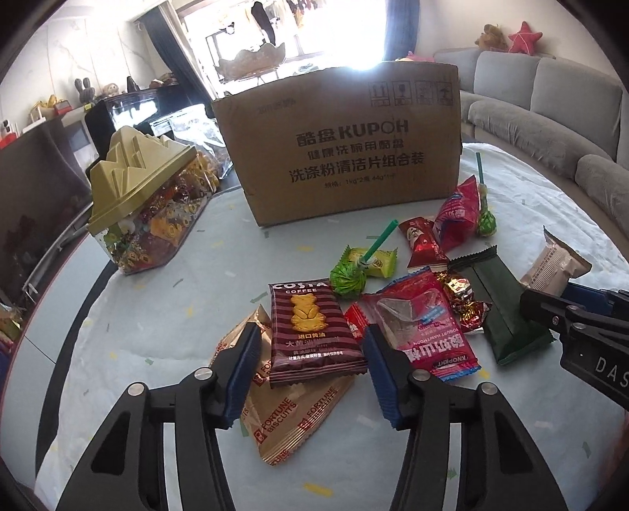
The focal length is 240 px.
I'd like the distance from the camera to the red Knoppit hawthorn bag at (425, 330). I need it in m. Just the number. 0.121
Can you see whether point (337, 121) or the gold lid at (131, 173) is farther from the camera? gold lid at (131, 173)
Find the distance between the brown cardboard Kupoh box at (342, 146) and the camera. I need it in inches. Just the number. 7.8
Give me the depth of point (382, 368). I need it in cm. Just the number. 8.1
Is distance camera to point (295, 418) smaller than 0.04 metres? no
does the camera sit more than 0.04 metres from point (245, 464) yes
